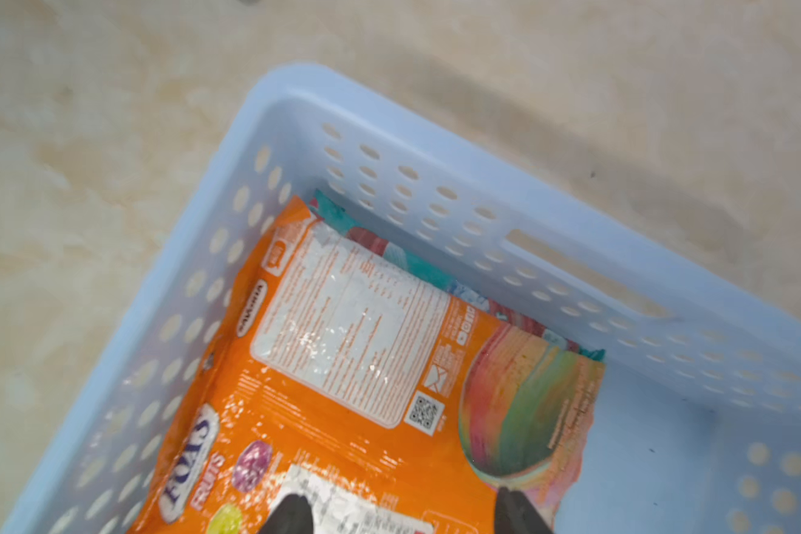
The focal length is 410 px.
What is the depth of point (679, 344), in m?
0.156
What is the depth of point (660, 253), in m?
0.129
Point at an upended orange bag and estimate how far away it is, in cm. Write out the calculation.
Position in the image: (370, 399)
Opposite edges: (211, 367), (552, 518)
Size in pixels = sqrt((552 - 211)^2 + (518 - 367)^2) = 373 px
Physical size ≈ 14.7 cm
Distance from the camera = focal length * physical size / size in pixels = 410 * 14.7 / 373 = 16.2 cm
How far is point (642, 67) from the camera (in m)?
0.225
